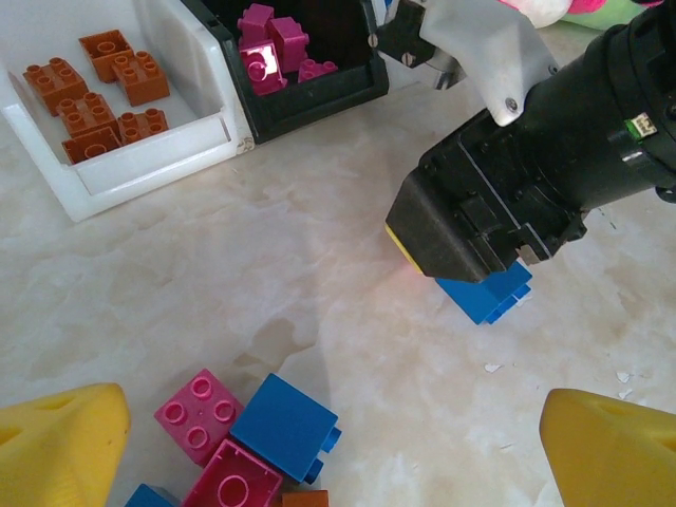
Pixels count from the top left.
If every pixel's y is replaced by the image height minus y, which side of the loose legos near 247,444 does the blue brick near 489,294 land on, right or left? right
A vertical line sweeps across the photo from left to right. Which does it reach last, the loose legos near 247,444 or the blue brick near 489,294? the blue brick
